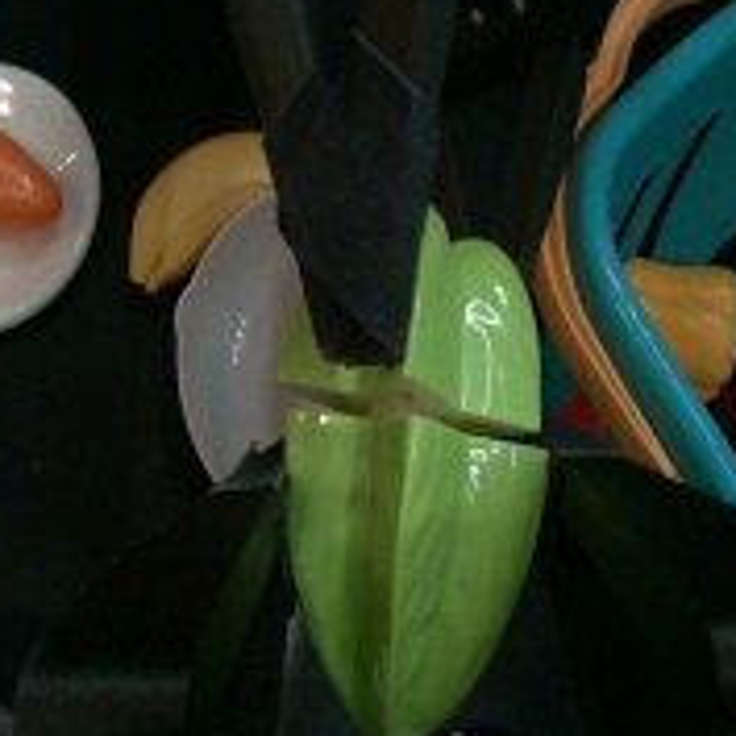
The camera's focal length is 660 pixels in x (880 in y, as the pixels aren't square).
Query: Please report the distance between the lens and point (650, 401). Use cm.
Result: Close to 15.5 centimeters.
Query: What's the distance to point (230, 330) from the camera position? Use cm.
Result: 27.2 centimeters, roughly.
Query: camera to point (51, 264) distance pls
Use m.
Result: Close to 0.269 meters.
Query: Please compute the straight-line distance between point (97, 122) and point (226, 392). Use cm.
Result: ~11.9 centimeters
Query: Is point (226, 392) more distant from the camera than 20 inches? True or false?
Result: False
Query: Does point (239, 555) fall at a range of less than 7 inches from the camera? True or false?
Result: True
